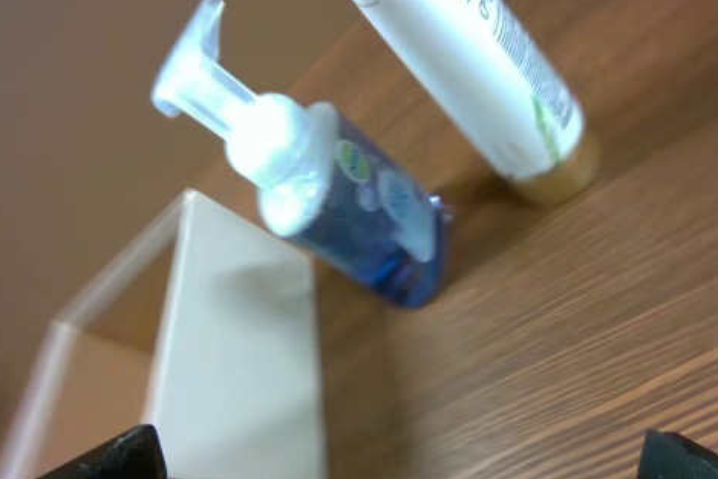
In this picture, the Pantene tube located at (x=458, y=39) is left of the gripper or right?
Right
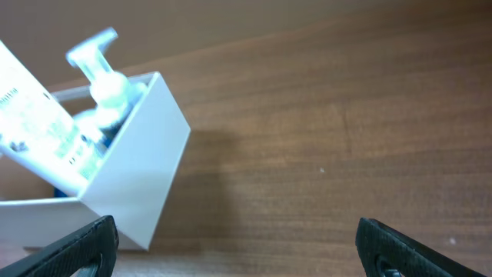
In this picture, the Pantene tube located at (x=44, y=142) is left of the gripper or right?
Left
